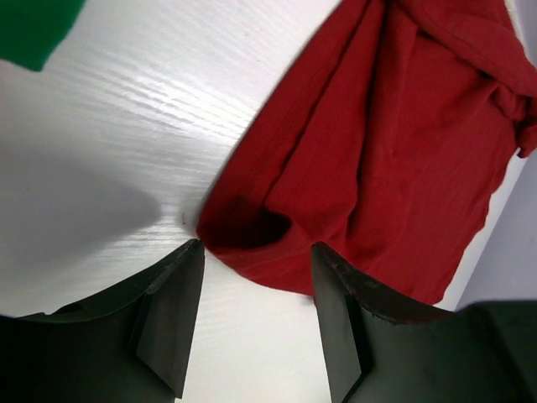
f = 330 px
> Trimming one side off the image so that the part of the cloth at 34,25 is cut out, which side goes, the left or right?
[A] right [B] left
[B] left
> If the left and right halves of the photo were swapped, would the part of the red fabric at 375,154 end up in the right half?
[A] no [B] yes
[A] no
